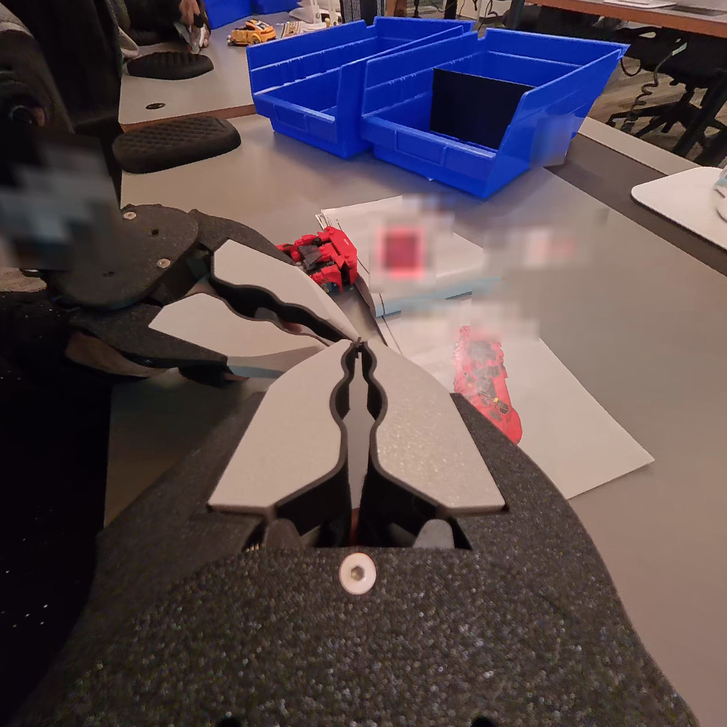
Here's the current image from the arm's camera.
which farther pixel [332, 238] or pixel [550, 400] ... Pixel [332, 238]
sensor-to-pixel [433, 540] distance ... 5.8 cm
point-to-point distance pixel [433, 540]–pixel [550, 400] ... 21.3 cm
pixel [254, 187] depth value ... 41.9 cm
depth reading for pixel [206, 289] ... 17.2 cm
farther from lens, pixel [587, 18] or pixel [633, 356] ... Pixel [587, 18]
